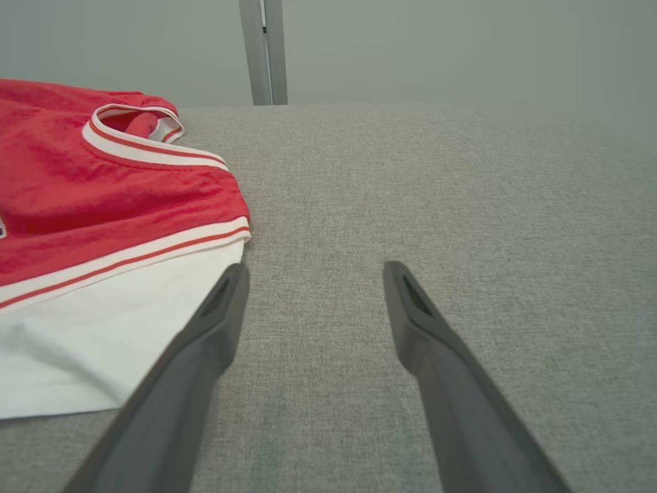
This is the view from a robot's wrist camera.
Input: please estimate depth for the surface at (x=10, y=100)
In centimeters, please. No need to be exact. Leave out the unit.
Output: 22
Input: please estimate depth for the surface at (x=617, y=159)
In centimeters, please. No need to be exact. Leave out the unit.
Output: 31
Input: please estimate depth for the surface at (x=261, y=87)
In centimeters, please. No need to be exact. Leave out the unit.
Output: 68
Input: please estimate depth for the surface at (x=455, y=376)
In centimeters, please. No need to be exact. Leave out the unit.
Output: 7
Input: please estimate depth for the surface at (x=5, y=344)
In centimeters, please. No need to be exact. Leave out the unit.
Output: 14
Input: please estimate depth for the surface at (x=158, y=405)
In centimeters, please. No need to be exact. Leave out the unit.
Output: 6
